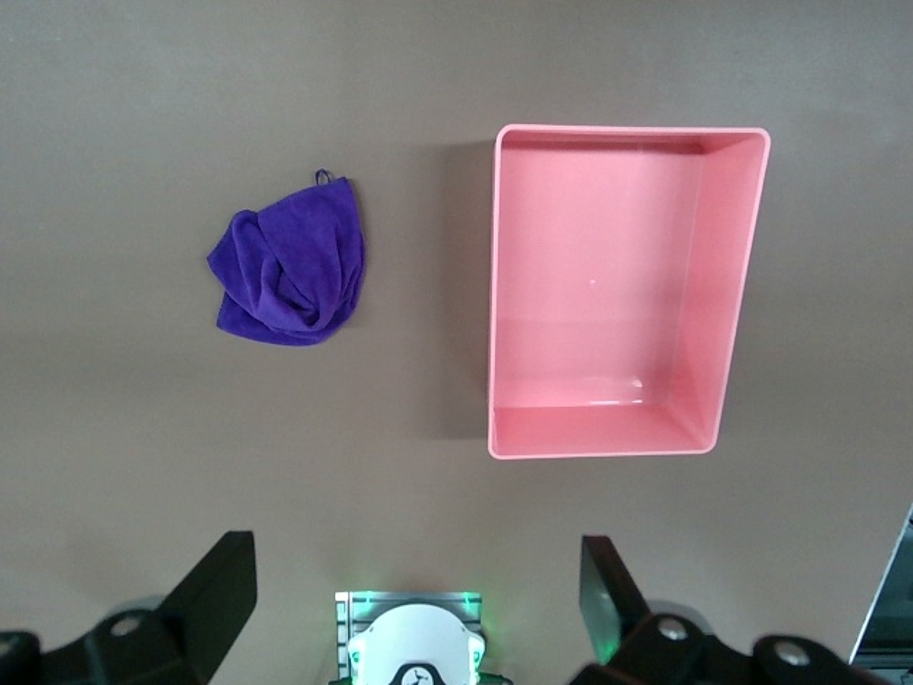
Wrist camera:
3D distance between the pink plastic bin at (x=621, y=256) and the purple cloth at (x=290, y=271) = 35.1 cm
